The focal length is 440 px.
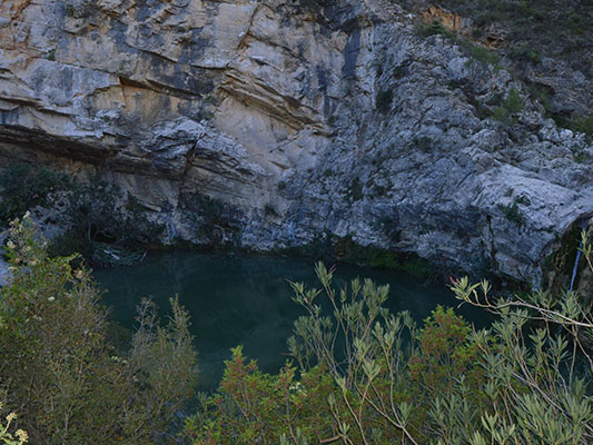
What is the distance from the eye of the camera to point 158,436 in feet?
17.3

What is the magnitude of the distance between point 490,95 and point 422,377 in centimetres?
1740

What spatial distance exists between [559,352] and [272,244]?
63.3ft

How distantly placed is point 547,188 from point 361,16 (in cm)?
1287

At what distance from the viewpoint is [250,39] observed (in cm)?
2154

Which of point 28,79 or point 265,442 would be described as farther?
point 28,79

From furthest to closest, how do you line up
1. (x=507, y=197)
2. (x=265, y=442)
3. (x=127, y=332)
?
1. (x=507, y=197)
2. (x=127, y=332)
3. (x=265, y=442)

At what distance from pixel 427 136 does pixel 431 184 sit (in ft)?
7.17

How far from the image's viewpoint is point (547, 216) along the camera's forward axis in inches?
546

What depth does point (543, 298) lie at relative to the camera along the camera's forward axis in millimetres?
3288

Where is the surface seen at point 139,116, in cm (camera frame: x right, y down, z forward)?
(-746, -506, 2104)

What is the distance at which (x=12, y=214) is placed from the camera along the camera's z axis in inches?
738

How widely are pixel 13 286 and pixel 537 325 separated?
13.3 metres

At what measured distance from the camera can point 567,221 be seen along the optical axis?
1341cm

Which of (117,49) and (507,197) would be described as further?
(117,49)

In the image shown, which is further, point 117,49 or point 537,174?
point 117,49

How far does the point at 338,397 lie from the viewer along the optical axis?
3.64m

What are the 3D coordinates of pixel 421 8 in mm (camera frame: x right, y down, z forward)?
(6488, -11145, 22864)

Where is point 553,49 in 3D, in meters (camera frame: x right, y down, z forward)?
(12.08, -8.13, 20.59)

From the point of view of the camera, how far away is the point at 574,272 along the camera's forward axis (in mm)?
13284

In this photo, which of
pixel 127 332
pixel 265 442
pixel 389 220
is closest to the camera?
pixel 265 442

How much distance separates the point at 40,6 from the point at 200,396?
828 inches

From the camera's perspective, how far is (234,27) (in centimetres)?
2114
